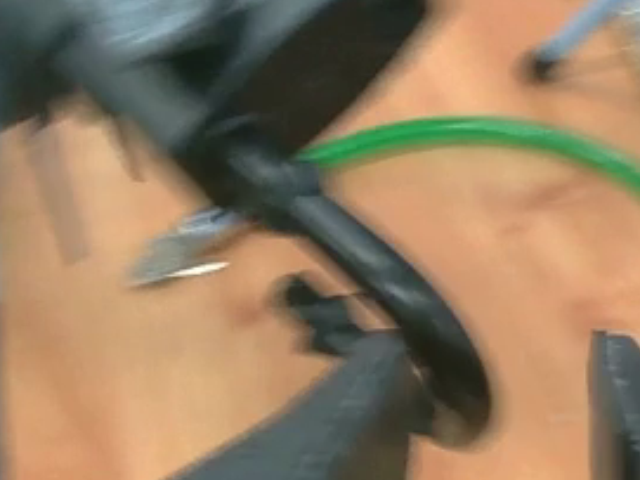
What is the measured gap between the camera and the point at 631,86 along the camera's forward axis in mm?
598

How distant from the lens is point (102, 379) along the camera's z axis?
49.6 centimetres

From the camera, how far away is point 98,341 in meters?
0.511

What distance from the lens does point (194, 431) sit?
1.538ft

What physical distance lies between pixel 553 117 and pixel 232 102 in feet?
1.516

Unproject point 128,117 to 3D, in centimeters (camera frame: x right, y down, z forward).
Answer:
(-2.7, -1.8, 16.0)

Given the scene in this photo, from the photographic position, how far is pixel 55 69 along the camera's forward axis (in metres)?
0.183

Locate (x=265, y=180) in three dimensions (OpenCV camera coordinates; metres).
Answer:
(-0.007, -0.009, 0.156)

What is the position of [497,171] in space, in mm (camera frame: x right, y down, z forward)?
(100, -38, 560)

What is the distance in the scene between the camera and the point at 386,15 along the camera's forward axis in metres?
0.163

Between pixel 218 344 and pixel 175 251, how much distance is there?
0.057 metres

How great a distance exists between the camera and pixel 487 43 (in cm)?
64.0

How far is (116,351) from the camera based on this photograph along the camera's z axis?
50.5 centimetres

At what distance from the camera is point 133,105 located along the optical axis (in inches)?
6.24
